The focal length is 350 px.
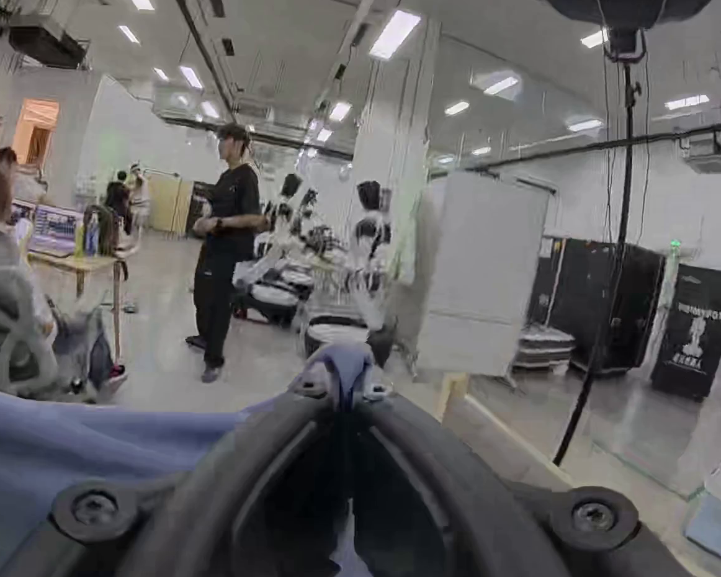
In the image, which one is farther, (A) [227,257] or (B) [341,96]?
(B) [341,96]

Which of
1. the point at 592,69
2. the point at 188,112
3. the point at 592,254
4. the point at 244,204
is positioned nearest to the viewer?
the point at 244,204

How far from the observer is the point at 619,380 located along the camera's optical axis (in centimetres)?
330.8

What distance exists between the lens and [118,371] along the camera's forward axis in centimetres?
172.6

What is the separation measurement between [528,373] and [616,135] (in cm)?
490.5

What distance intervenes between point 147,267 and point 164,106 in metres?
3.999

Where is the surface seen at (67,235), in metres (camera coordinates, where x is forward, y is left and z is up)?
(1.471, 1.584, 0.198)

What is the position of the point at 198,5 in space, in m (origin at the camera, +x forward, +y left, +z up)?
(3.801, 2.536, 4.189)

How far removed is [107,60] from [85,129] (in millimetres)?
1715

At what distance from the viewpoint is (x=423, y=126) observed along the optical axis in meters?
5.298

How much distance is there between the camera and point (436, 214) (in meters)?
3.011

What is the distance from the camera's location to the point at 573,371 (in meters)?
3.405

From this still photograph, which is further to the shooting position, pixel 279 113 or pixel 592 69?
pixel 279 113

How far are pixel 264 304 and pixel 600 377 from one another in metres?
3.729

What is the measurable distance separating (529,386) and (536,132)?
5.640 metres

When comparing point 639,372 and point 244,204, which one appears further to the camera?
point 639,372

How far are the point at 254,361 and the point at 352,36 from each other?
4926 mm

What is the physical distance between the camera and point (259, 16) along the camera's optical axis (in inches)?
183.82

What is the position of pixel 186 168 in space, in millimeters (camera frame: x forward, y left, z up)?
(6065, 3425, 2221)

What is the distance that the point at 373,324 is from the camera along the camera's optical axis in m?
2.935

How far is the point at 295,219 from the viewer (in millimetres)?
3416

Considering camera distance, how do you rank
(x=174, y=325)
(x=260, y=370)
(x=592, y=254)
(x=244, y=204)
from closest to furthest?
(x=244, y=204), (x=260, y=370), (x=174, y=325), (x=592, y=254)

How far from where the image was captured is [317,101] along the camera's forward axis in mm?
6696
